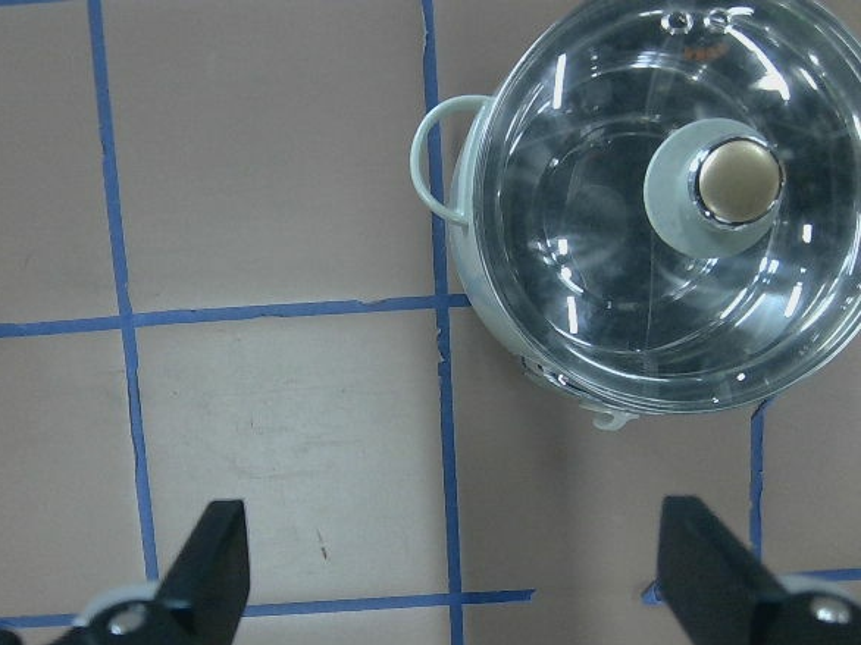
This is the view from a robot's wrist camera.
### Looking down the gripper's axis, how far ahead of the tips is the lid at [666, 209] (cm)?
20.3 centimeters

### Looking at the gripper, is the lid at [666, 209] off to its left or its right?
right

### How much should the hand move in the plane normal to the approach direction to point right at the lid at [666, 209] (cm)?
11.5 centimeters to the right; 6.9 centimeters up

